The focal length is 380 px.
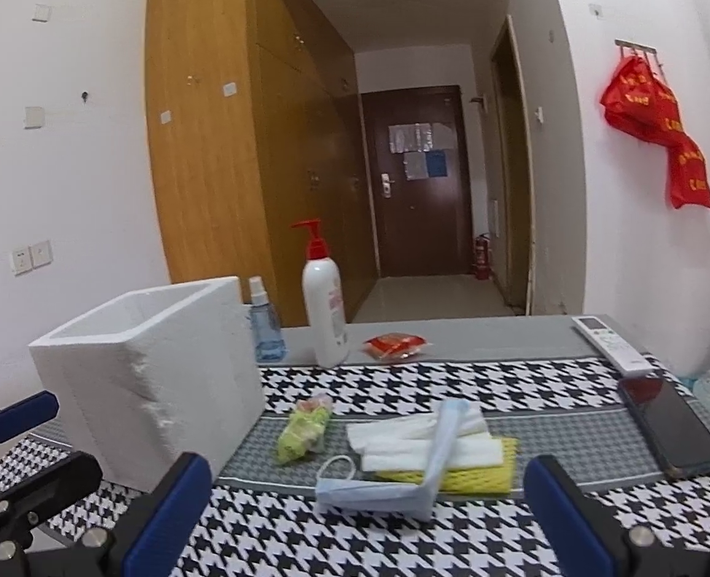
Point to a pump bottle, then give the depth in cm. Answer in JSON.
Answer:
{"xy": [324, 311], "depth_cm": 49.0}

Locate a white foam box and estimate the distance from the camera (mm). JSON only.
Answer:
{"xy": [151, 377], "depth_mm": 246}

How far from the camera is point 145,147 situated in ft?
5.07

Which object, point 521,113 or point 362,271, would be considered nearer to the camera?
point 521,113

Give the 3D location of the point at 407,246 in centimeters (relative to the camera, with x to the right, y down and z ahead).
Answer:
(55.9, -46.2, 401.8)

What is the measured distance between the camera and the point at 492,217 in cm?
339.9

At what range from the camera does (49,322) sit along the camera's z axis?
1.02 meters

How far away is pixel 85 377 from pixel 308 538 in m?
0.23

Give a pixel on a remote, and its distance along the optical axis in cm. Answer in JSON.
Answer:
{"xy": [612, 344], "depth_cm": 42.4}

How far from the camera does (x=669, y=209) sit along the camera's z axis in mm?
1073

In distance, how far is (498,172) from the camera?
2876 mm

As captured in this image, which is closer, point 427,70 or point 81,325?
point 81,325

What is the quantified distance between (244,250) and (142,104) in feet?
3.15

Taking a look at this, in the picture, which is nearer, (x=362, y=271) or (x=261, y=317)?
(x=261, y=317)

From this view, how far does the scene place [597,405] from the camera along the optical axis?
333 mm

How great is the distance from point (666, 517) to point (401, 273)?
3.96m

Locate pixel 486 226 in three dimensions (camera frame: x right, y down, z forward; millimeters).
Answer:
(1376, -686, 3788)

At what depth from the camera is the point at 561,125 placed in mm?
1322

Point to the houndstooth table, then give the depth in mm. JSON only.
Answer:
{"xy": [366, 562], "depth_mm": 205}

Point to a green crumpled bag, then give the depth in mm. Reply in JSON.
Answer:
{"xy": [301, 431], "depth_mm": 323}

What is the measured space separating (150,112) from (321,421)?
1.84 meters

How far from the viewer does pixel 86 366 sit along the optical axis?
0.811ft

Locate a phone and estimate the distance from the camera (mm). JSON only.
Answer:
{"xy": [670, 427], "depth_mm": 251}
